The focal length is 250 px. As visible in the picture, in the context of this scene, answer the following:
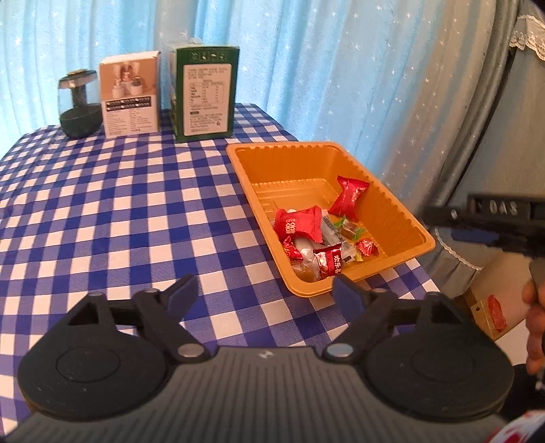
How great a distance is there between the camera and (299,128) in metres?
0.882

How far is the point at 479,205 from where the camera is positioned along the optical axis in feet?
0.429

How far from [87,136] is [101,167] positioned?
0.614 ft

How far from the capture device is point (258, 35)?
614 millimetres

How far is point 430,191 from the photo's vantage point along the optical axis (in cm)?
103.6

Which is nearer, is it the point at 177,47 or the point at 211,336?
the point at 211,336

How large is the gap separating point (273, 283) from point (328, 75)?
2.437 ft

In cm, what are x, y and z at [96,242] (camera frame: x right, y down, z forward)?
(-22.4, 3.6, 28.3)

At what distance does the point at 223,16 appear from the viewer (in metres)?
0.594

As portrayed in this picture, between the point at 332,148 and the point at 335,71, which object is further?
the point at 335,71

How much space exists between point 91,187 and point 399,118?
1072 millimetres

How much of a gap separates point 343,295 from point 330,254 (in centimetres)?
16.9

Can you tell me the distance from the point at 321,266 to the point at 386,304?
0.634 ft

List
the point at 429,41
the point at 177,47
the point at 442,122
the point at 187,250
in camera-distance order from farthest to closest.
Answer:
the point at 442,122 → the point at 429,41 → the point at 177,47 → the point at 187,250

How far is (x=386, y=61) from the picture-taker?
70.0cm

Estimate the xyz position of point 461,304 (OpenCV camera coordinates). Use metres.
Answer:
(1.074, 0.484, 1.017)

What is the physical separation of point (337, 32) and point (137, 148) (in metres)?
0.688

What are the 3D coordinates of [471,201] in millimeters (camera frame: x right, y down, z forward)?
(146, -10, 136)

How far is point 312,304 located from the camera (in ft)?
0.879

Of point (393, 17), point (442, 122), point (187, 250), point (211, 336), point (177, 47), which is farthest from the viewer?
point (442, 122)

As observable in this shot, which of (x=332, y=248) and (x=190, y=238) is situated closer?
(x=332, y=248)

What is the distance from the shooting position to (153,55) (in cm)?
43.1

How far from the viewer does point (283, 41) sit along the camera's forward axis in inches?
26.99
